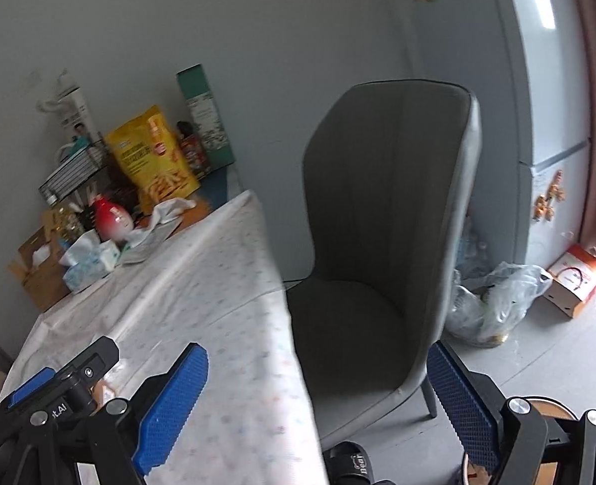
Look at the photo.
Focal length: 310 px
How far away from the viewer does the spot at pixel (312, 351) sit? In millimeters, please. Just the number.
629
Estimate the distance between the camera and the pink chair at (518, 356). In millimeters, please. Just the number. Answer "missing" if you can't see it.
missing
